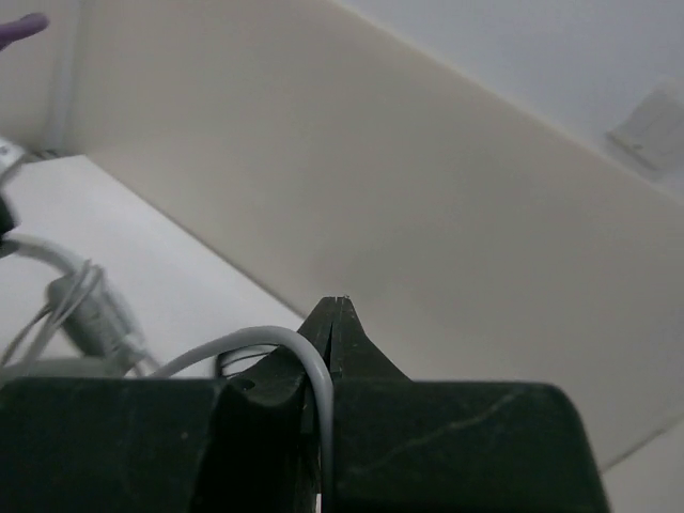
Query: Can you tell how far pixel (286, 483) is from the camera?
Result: Around 6.0 cm
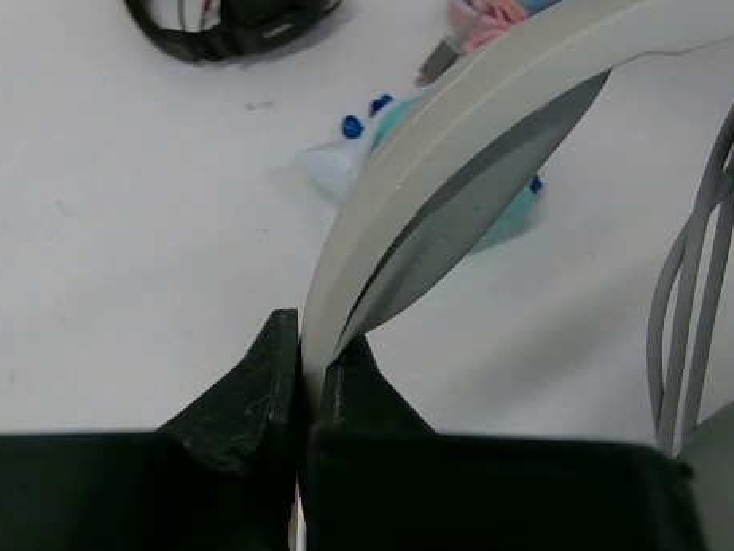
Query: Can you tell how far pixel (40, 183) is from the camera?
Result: Around 48.2 cm
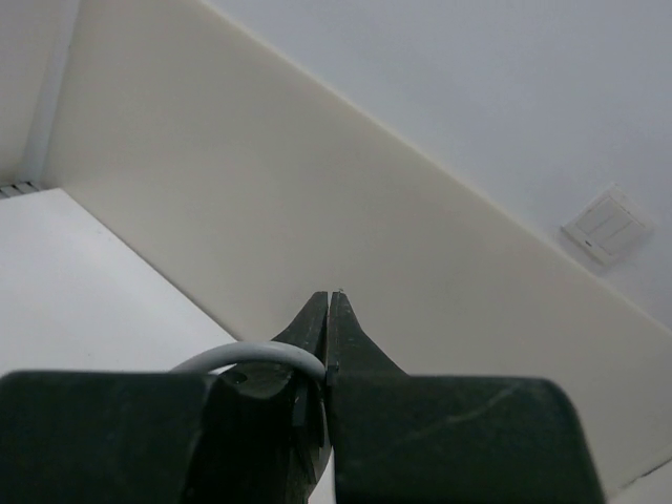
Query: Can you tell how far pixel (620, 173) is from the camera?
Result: Around 54.7 cm
